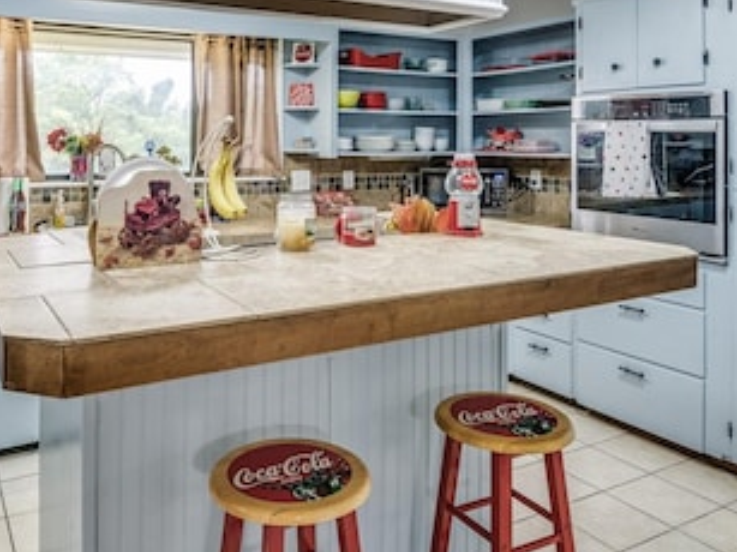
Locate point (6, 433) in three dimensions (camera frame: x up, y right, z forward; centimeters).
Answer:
(-73, -172, 324)

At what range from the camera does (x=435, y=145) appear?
492 cm

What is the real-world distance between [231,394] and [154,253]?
404 mm

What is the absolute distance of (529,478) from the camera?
10.8ft

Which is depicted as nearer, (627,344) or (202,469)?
(202,469)

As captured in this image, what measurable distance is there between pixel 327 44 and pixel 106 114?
55.8 inches

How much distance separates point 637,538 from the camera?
285cm

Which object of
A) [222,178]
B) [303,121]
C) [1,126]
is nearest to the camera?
[222,178]

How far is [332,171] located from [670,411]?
94.9 inches

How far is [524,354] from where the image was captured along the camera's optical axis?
441 centimetres

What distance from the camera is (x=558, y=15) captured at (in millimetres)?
4443

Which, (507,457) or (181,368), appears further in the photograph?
(507,457)

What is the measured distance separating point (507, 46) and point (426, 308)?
407 cm

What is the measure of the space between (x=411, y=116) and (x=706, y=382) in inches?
102

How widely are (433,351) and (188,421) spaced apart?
29.3 inches

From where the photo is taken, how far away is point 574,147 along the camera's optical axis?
12.6 ft

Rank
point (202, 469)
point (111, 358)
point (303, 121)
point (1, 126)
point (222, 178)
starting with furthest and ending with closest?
1. point (303, 121)
2. point (1, 126)
3. point (222, 178)
4. point (202, 469)
5. point (111, 358)

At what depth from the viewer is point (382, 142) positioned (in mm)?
4588

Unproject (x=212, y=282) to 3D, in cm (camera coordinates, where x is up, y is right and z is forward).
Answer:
(-1, -34, 148)

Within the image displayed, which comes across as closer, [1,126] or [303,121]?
[1,126]

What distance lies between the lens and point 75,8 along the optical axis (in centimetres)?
335

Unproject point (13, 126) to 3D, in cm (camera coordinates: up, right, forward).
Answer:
(80, -191, 346)

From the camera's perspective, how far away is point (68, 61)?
362 centimetres
